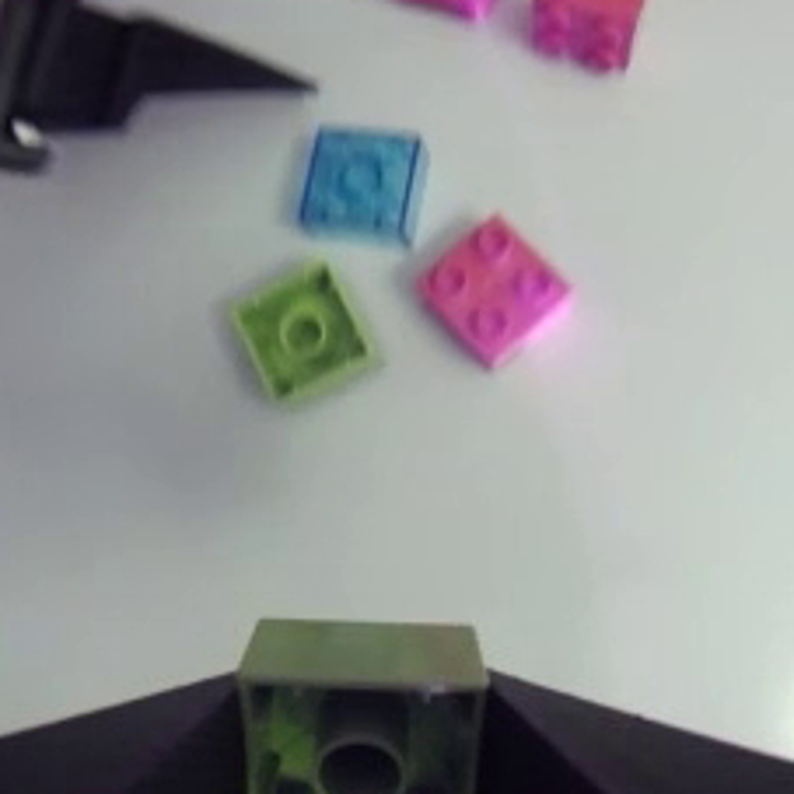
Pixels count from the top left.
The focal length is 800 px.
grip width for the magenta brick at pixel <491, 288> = 3.3 cm
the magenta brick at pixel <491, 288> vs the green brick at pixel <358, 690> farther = the magenta brick
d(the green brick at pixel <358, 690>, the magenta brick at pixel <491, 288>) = 14.1 cm
